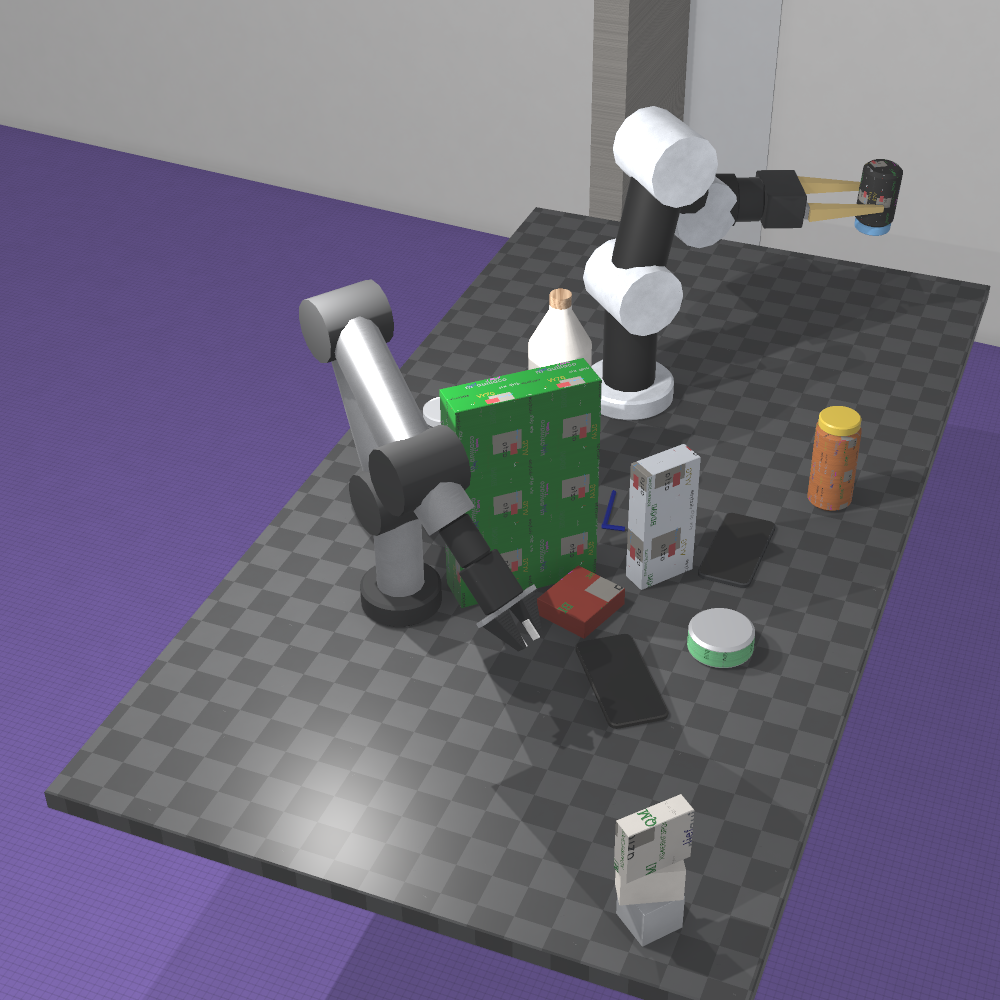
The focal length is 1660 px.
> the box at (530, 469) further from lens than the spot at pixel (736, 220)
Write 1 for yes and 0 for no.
0
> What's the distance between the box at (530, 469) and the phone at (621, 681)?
approximately 1.0 feet
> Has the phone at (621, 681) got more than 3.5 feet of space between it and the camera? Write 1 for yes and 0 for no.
1
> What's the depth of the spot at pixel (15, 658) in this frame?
approximately 11.2 feet
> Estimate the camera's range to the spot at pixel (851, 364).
approximately 8.8 feet
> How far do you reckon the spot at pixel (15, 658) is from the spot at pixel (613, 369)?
approximately 5.1 feet
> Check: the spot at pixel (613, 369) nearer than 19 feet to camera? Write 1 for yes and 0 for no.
1
